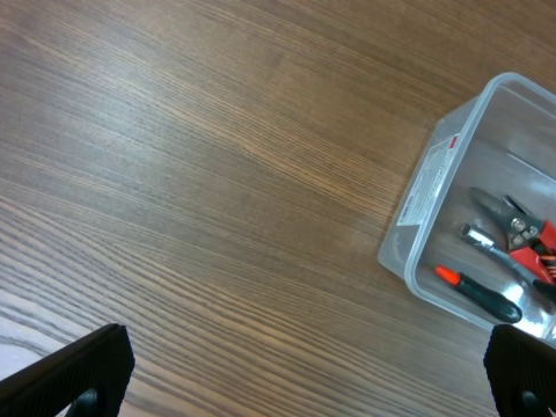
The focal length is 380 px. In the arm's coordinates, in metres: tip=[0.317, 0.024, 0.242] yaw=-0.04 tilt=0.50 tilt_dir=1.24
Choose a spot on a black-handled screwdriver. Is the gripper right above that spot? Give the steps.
Black-handled screwdriver: at (490, 300)
Spot straight below the gripper: (267, 251)
Offset right in the image ≈ 0.214 m
Offset up in the image ≈ -0.047 m
Image right, in the arm's axes = (cos(yaw), sin(yaw)) = (cos(-0.04), sin(-0.04)) = (0.999, -0.040)
Image up, in the arm's axes = (-sin(yaw), cos(yaw)) = (0.040, 0.999)
Move = offset right · image right + offset up · image up = 0.214 · (0.999, -0.040) + (-0.047) · (0.040, 0.999) = (0.212, -0.056) m
New position = tip + move = (0.317, 0.024) + (0.212, -0.056) = (0.529, -0.032) m
Length of the move = √(0.212² + (-0.056)²) = 0.219 m
Lined up (within 0.02 m)? 0.219 ≥ 0.02, so no
